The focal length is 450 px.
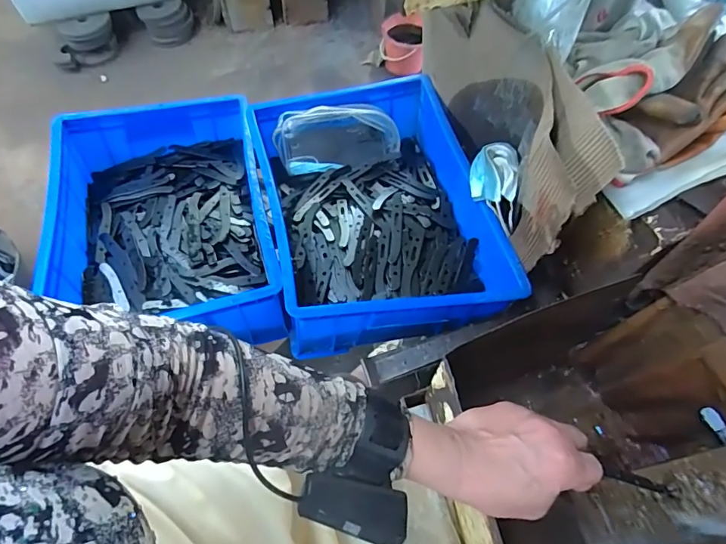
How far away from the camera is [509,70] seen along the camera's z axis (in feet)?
1.833

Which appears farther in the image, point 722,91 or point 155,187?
point 155,187

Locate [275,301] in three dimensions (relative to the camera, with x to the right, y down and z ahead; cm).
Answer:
(-11.0, 3.7, 55.7)

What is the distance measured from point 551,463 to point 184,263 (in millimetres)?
522

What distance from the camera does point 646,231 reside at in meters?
0.484

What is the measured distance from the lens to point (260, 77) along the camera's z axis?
1.997 metres

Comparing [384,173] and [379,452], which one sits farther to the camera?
[384,173]

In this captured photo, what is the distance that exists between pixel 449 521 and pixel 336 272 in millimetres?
339

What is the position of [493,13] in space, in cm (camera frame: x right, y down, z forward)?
(15.2, -30.6, 54.8)

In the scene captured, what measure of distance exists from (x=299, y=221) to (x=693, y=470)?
1.780 ft

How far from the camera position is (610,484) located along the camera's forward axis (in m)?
0.487

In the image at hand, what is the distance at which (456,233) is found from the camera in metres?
0.695

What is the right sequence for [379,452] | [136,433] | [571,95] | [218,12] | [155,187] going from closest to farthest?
[136,433]
[379,452]
[571,95]
[155,187]
[218,12]

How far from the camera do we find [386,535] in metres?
0.292

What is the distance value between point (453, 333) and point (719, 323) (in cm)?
26.2

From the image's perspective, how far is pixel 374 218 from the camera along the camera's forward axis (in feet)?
2.335

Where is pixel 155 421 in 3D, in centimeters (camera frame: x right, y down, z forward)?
(-12.2, 8.8, 25.6)

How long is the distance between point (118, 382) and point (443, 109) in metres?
0.660

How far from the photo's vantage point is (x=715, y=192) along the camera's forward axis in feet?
1.523

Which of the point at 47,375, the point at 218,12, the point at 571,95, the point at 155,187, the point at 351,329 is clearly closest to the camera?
the point at 47,375

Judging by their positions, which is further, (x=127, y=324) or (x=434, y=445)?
(x=434, y=445)

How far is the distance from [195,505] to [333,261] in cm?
35.7

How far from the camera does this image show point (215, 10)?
6.547ft
